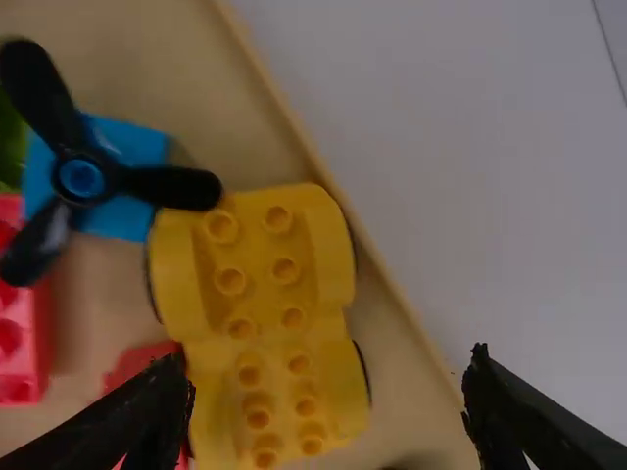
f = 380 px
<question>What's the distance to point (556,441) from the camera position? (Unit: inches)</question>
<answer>2.4 inches</answer>
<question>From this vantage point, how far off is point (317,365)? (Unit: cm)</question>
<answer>12.1 centimeters</answer>
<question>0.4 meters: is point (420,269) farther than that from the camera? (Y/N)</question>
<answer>N</answer>
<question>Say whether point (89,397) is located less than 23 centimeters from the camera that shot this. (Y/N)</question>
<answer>Y</answer>
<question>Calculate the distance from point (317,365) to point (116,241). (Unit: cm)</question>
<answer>7.6 centimeters</answer>
